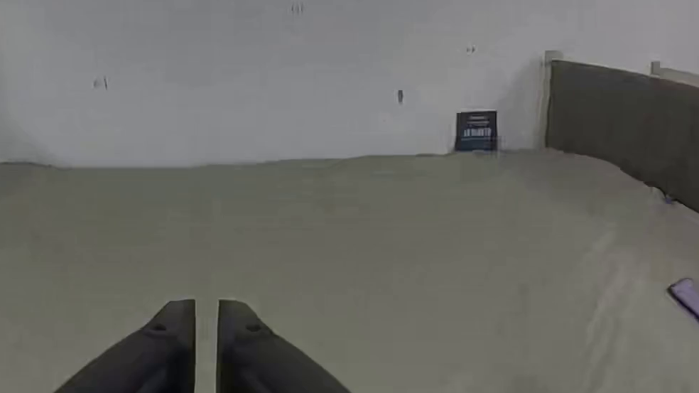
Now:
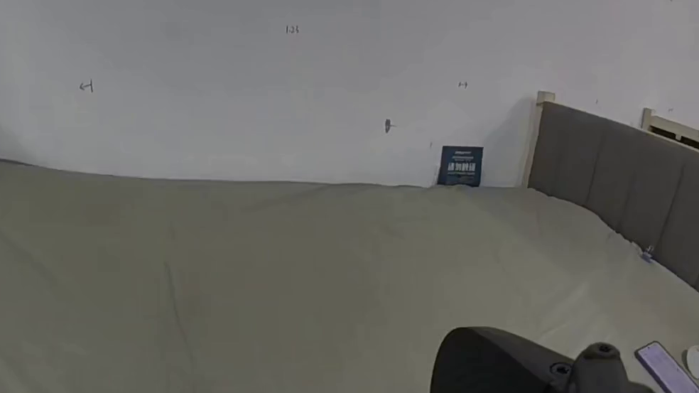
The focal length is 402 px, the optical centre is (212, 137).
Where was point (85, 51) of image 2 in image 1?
[96, 49]
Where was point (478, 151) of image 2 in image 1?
[492, 115]
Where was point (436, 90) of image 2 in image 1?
[443, 58]
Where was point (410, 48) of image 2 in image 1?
[414, 19]
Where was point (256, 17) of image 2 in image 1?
[261, 1]
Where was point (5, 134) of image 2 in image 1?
[22, 138]
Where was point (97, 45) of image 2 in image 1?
[107, 42]
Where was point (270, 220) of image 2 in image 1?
[292, 195]
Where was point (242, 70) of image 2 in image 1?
[251, 53]
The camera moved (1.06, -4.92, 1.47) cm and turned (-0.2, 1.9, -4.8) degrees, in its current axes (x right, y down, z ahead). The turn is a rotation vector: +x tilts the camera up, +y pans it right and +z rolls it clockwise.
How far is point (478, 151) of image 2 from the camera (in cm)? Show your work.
In image 1: (492, 115)
Lens distortion: too large to triangulate
Depth ≈ 123.0 cm
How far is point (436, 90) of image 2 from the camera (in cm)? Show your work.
In image 1: (443, 58)
Lens distortion: too large to triangulate
Depth ≈ 119.5 cm
